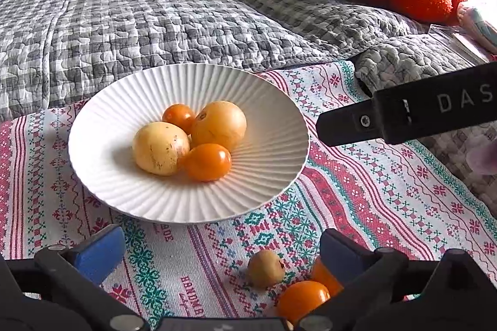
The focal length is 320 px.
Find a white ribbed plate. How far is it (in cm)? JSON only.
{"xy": [128, 189], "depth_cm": 23.9}
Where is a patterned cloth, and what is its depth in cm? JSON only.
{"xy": [383, 189], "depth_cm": 27.7}
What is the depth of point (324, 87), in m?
0.385
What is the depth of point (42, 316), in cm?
5.6
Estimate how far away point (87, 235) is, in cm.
23.3
